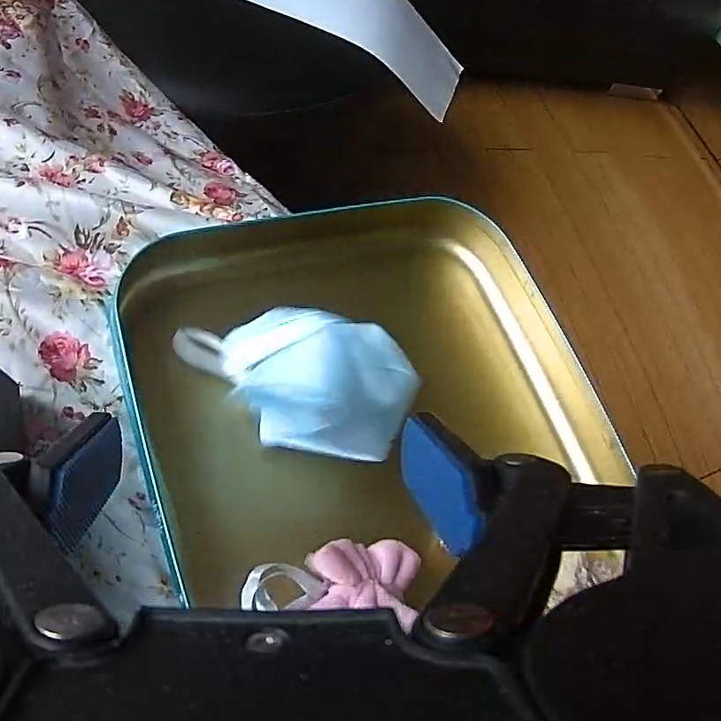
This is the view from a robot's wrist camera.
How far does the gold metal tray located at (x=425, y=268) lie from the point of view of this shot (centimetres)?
around 32.6 cm
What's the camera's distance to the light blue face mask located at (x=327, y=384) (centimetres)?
around 23.7 cm
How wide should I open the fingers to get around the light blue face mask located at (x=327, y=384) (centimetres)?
around 5.3 cm
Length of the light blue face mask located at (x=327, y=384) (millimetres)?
around 96 mm
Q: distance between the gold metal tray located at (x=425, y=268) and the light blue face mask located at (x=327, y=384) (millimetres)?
around 115 mm
